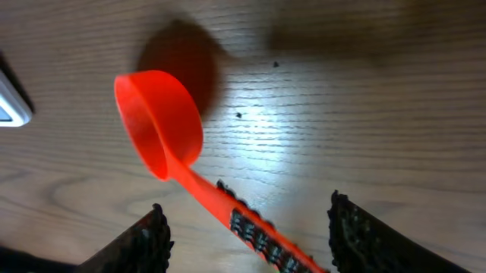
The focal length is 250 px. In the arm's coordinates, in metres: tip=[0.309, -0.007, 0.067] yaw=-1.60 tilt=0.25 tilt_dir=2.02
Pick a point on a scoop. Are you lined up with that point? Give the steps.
Scoop: pixel (157, 109)
Where the gripper would land: (268, 125)
Error right in the image ≈ -0.050 m
Error up in the image ≈ 0.028 m
Image right, in the arm's axes = (cos(yaw), sin(yaw)) = (cos(-1.60), sin(-1.60)) = (-0.029, -1.000)
Image up, in the arm's axes = (-sin(yaw), cos(yaw)) = (1.000, -0.029)
Move = error right × image right + error up × image up = -0.050 × (-0.029, -1.000) + 0.028 × (1.000, -0.029) = (0.029, 0.049) m
Goal = tip + move = (0.309, -0.007) + (0.029, 0.049) = (0.338, 0.042) m
Distance to move = √(0.029² + 0.049²) = 0.057 m
Lined up (within 0.02 m)? 0.057 ≥ 0.02, so no
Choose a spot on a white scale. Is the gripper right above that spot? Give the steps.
White scale: pixel (16, 113)
Where the gripper would land: (268, 125)
Error right in the image ≈ -0.195 m
Error up in the image ≈ -0.005 m (measured parallel to the ground, though from here the point appears above the landing spot)
Image right, in the arm's axes = (cos(yaw), sin(yaw)) = (cos(-1.60), sin(-1.60)) = (-0.029, -1.000)
Image up, in the arm's axes = (-sin(yaw), cos(yaw)) = (1.000, -0.029)
Move = error right × image right + error up × image up = -0.195 × (-0.029, -1.000) + (-0.005) × (1.000, -0.029) = (0.001, 0.195) m
Goal = tip + move = (0.309, -0.007) + (0.001, 0.195) = (0.310, 0.188) m
Distance to move = √(0.001² + 0.195²) = 0.195 m
Lined up (within 0.02 m)? 0.195 ≥ 0.02, so no
